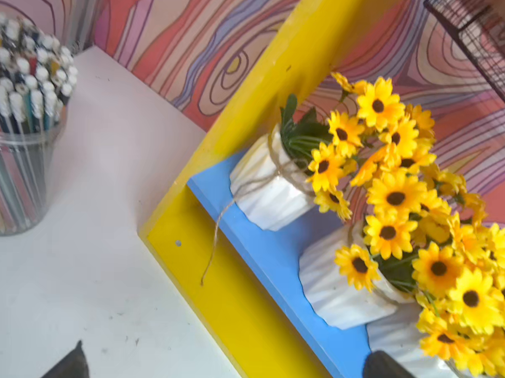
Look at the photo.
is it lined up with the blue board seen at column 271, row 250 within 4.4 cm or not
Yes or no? No.
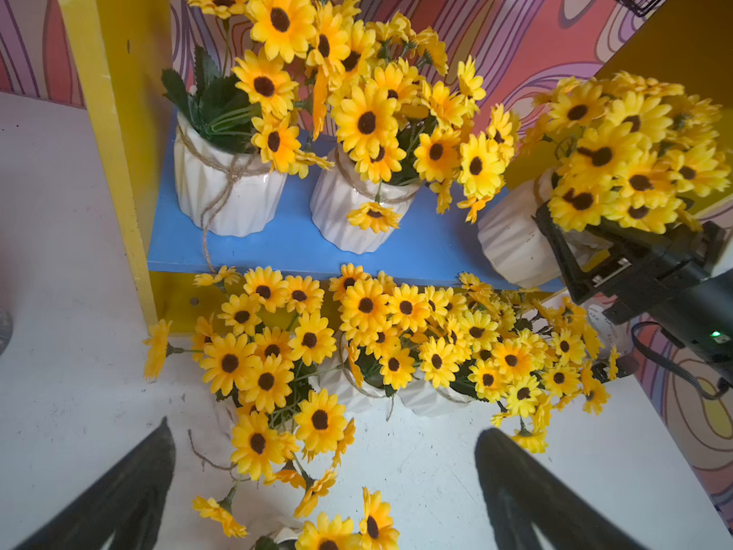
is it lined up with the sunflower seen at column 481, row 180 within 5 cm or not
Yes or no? No.
